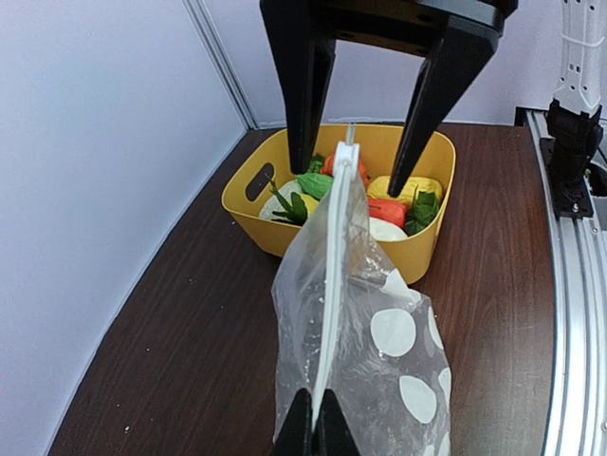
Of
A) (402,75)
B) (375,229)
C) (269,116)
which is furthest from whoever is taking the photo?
(269,116)

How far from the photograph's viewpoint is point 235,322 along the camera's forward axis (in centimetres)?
44.8

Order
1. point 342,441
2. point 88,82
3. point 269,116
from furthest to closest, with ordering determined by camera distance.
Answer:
point 269,116, point 88,82, point 342,441

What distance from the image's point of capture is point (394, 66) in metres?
0.599

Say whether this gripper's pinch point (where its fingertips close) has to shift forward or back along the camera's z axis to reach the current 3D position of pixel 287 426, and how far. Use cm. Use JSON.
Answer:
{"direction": "back", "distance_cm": 2.3}

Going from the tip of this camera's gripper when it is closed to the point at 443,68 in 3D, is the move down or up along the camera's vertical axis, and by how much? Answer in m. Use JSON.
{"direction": "up", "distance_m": 0.112}

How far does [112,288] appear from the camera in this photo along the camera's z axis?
1.815ft

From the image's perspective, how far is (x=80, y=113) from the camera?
1.485 feet

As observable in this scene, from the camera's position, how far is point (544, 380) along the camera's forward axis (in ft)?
0.871

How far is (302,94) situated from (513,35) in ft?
2.022

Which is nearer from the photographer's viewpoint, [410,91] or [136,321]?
[136,321]

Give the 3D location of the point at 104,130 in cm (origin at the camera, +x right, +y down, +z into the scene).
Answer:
(-40.0, -20.7, 50.5)

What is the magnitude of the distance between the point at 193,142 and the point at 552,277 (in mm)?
765

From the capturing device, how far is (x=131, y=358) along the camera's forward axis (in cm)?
45.8

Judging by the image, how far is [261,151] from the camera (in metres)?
0.509

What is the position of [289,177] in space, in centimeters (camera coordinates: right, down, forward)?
(-3.9, -10.9, 56.7)

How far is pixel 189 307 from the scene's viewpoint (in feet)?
1.623

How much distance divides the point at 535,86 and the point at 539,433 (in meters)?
0.634

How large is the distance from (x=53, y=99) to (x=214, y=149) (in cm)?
43.0

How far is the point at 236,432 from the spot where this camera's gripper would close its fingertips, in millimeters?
324

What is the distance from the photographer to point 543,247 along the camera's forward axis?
1.201 feet

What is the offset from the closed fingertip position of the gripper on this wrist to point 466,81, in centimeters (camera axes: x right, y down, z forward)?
(5.4, -10.9, 0.2)

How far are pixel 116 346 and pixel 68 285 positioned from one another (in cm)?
14.4

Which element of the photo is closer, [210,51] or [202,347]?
[202,347]

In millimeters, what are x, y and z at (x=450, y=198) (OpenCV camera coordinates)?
(223, -63, 475)

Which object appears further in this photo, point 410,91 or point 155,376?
point 410,91

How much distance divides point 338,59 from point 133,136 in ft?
1.543
